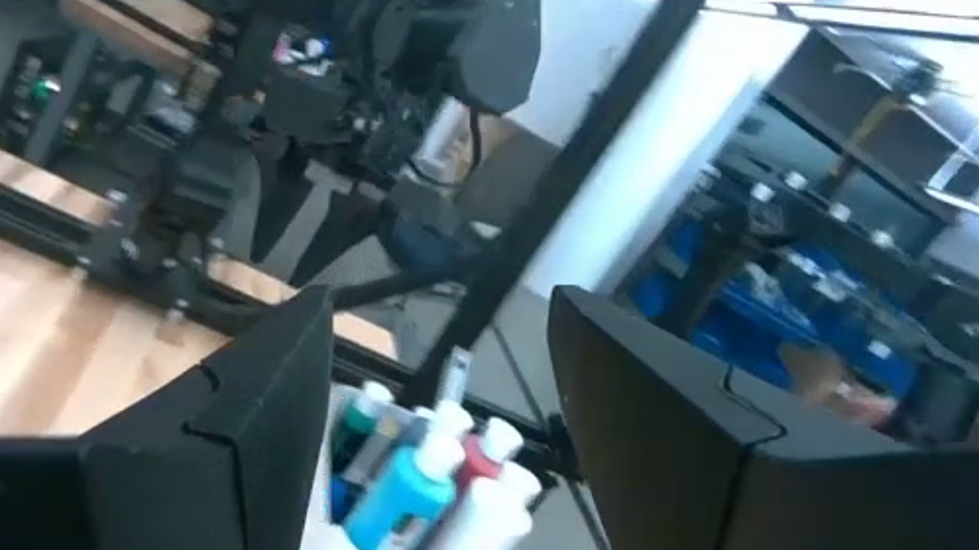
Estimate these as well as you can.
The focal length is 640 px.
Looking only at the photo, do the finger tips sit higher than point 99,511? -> yes
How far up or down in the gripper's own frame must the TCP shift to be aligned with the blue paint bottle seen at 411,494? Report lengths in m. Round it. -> 0.27 meters down
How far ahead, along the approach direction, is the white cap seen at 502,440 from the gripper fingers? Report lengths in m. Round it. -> 0.31 meters
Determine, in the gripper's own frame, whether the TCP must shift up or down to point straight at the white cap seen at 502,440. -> down
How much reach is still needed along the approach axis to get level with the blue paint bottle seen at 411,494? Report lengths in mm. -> 238 millimeters
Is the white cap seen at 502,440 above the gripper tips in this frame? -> no
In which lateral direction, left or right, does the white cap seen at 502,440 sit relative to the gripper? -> right
